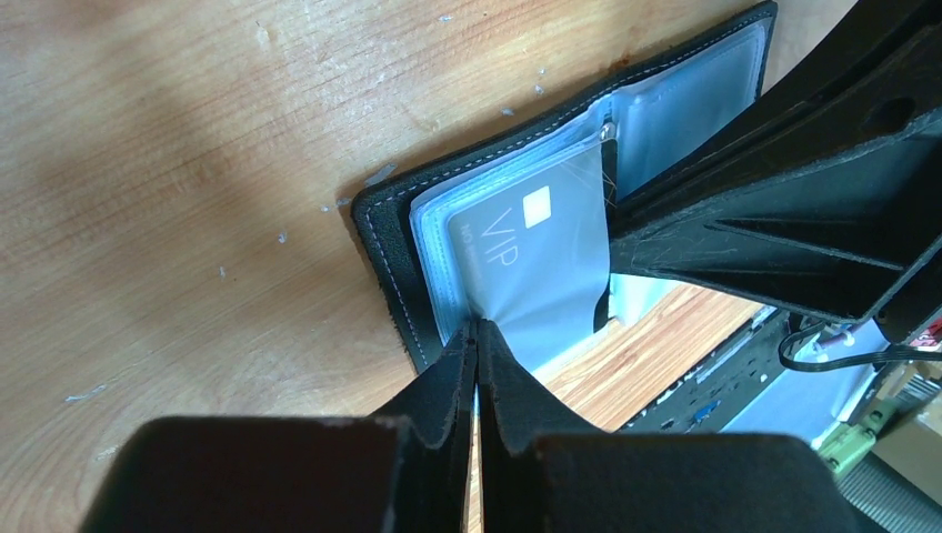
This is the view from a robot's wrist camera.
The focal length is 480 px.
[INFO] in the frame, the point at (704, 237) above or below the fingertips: above
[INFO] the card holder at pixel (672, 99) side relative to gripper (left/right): right
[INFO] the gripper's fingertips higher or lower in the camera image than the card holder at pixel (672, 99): lower
